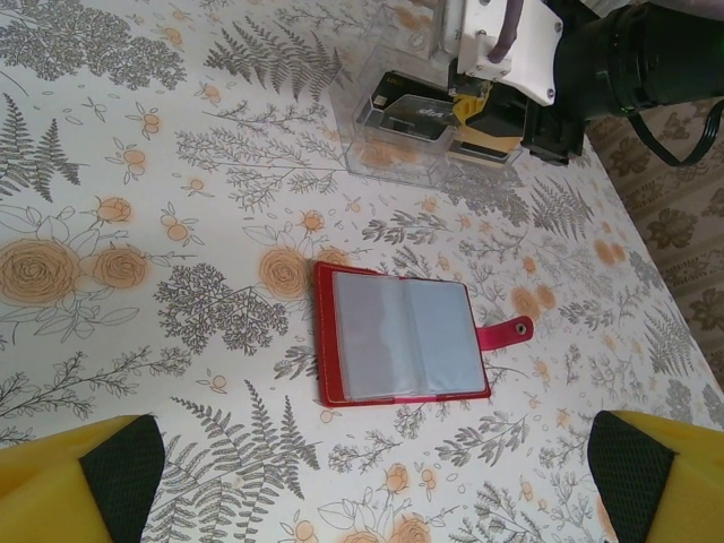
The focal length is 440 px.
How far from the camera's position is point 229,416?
0.26m

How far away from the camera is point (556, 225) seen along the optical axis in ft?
1.82

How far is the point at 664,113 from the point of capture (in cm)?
69.9

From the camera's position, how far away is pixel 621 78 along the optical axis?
0.808 feet

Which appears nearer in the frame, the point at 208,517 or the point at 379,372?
the point at 208,517

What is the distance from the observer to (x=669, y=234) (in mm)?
706

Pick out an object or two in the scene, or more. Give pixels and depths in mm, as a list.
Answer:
- floral tabletop [170, 136]: 317 mm

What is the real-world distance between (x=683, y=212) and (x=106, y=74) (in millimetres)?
783

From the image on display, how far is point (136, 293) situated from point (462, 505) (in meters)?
0.26

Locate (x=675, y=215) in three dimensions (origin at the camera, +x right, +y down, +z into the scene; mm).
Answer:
(495, -91, 696)

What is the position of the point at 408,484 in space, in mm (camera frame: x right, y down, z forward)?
(30, 146, 301)

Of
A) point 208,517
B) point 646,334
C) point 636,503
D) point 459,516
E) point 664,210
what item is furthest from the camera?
point 664,210

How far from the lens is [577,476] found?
0.39 metres

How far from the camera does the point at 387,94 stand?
0.38 metres

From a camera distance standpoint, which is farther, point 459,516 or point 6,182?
point 459,516

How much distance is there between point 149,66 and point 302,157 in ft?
0.44

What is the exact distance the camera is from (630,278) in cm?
60.0

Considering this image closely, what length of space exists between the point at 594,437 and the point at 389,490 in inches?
9.11
